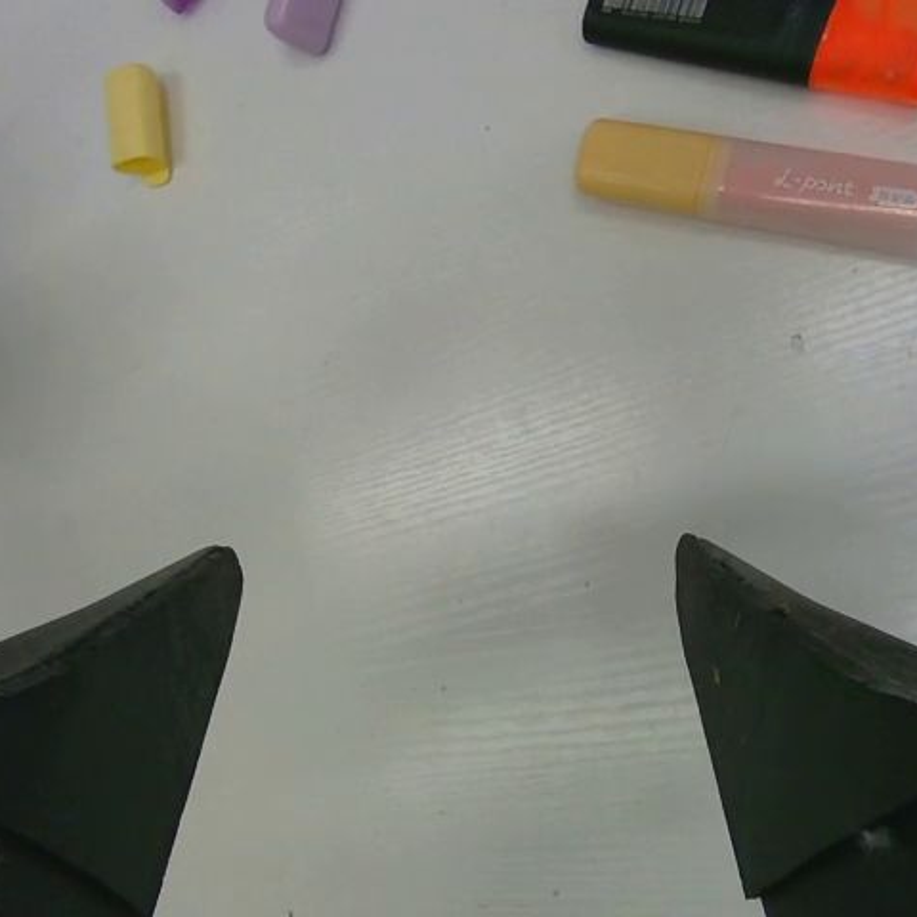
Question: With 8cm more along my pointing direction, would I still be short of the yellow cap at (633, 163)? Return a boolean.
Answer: True

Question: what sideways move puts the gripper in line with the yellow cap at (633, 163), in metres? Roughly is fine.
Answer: Right by 0.05m.

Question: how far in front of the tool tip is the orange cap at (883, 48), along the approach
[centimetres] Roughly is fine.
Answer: Approximately 13cm.

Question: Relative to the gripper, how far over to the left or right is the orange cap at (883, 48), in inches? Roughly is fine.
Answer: Right by 4in.

